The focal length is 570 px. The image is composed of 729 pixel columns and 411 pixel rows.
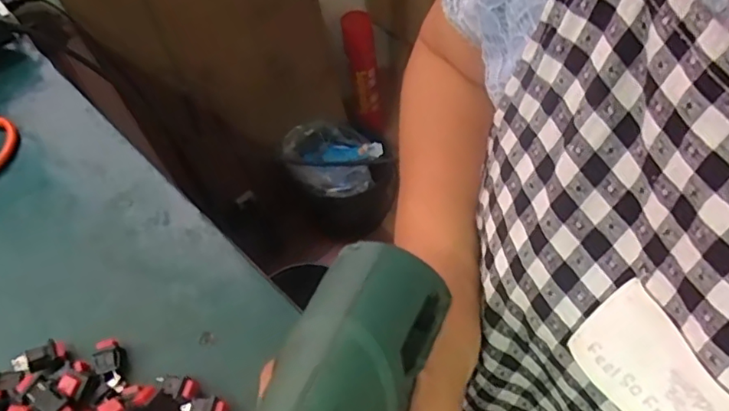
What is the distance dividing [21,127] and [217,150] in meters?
0.606

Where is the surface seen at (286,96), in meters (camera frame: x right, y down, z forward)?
(-0.147, -0.206, 1.084)

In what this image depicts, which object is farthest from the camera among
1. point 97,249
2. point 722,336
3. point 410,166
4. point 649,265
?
point 97,249

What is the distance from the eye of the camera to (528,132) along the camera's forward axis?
0.232m

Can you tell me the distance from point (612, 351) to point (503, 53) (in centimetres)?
13.6

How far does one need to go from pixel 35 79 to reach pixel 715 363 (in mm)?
509

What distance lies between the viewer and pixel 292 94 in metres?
1.090

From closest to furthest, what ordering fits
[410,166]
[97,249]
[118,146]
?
[410,166] → [97,249] → [118,146]

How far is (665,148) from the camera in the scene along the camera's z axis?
0.183 m

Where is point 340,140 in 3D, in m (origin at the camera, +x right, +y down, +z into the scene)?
(-0.045, -0.123, 1.083)

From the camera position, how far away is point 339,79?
113.0 cm

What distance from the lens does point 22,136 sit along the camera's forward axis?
43.4 cm

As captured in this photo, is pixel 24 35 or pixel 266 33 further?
pixel 266 33

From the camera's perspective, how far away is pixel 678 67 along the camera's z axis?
17.8cm

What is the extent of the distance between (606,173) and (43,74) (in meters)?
0.456

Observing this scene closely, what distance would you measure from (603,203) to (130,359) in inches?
10.94

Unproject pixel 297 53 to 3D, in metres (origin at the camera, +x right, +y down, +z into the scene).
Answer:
(-0.121, -0.276, 1.044)

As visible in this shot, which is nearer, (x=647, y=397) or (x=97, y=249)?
(x=647, y=397)

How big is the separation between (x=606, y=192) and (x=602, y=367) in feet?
0.210

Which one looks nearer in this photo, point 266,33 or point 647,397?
point 647,397

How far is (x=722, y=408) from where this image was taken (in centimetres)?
17.2

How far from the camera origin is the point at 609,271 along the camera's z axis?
0.670 ft

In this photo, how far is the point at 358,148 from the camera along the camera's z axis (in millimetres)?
1069
